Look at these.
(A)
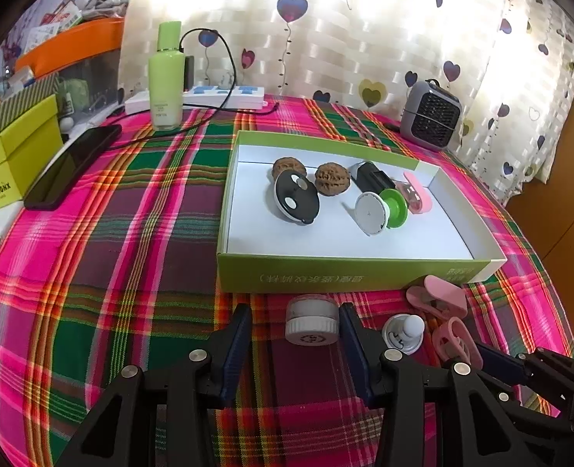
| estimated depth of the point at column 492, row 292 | 16.4 cm |
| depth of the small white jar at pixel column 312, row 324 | 10.3 cm |
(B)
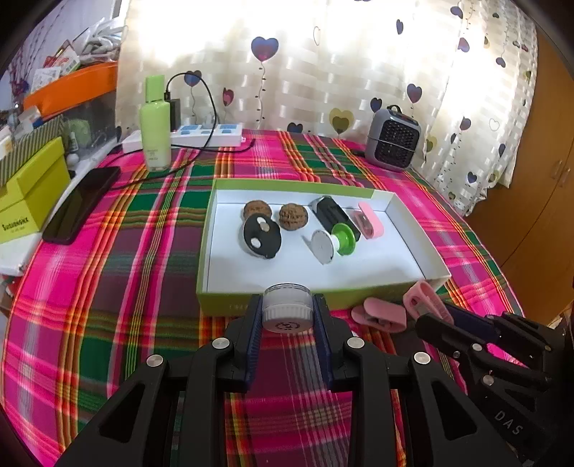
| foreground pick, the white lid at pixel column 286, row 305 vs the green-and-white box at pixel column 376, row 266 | the white lid |
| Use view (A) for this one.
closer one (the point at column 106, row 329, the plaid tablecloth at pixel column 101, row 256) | the point at column 106, row 329 |
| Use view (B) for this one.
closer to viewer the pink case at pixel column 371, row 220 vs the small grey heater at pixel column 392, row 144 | the pink case |
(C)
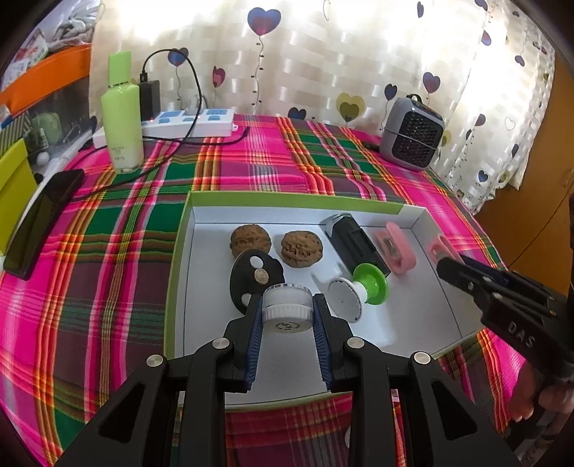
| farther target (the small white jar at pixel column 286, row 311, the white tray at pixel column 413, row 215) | the white tray |
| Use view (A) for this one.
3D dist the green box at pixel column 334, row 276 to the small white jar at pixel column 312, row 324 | 3.2 cm |
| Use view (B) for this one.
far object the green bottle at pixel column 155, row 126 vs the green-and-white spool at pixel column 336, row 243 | the green bottle |
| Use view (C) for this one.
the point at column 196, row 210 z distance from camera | 16.7 cm |
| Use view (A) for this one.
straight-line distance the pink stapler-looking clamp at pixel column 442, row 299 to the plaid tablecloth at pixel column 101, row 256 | 23.4 cm |
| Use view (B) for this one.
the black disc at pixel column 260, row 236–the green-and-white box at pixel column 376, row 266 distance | 12.7 cm |
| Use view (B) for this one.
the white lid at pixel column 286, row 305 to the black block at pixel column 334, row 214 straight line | 15.8 cm |
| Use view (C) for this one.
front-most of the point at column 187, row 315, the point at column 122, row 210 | the point at column 187, row 315 |
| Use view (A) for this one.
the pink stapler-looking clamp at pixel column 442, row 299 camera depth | 12.5 cm |
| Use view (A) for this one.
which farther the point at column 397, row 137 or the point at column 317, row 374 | the point at column 397, row 137 |
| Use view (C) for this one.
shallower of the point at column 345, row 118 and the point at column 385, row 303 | the point at column 385, row 303 |
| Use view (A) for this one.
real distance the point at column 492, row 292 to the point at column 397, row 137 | 33.2 cm |
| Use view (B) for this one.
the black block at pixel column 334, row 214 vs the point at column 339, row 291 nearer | the point at column 339, row 291 |
